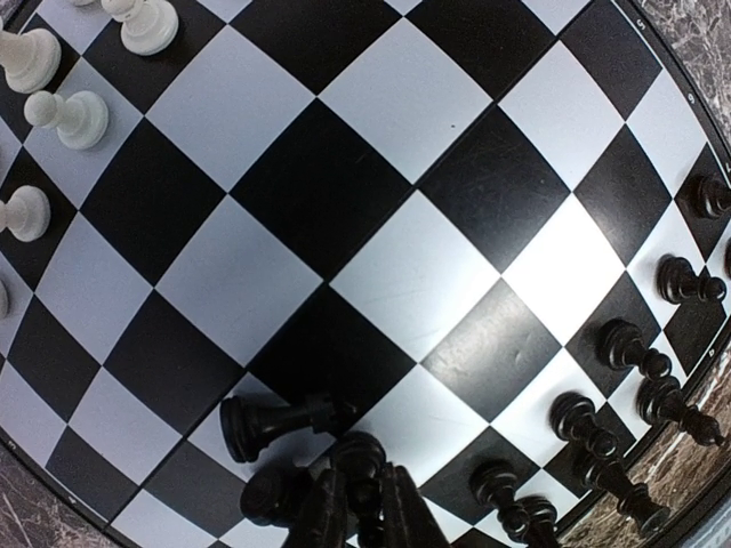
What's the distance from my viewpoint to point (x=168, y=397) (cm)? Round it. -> 10cm
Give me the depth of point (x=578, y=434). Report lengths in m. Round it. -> 0.10m
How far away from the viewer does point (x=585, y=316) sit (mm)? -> 102mm
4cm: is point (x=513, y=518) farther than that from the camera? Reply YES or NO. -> YES
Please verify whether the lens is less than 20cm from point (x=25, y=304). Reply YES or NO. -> YES
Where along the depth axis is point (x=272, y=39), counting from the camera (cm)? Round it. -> 8cm
